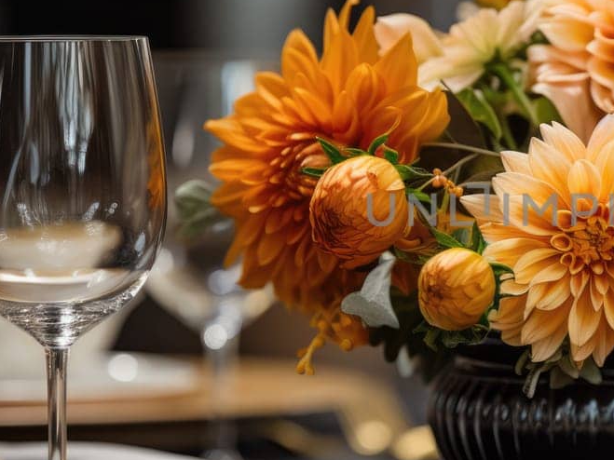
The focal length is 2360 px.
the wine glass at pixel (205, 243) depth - 1376 mm.
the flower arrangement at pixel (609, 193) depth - 1000 mm.
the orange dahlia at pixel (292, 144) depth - 1053 mm.
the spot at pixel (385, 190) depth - 999 mm.
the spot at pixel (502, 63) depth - 1095 mm.
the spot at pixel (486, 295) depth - 988 mm.
